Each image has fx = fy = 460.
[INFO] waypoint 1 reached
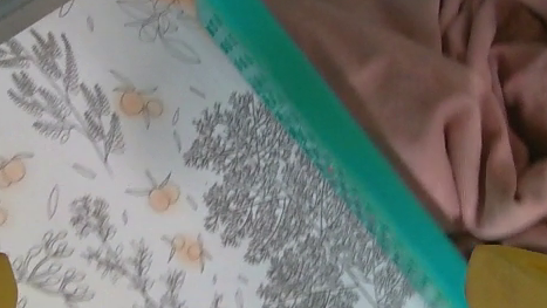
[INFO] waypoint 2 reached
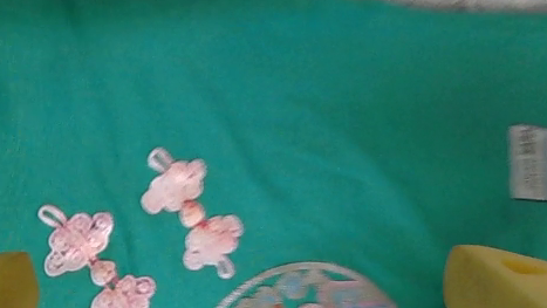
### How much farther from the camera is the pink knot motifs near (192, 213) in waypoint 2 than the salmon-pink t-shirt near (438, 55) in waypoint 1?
3.7 cm

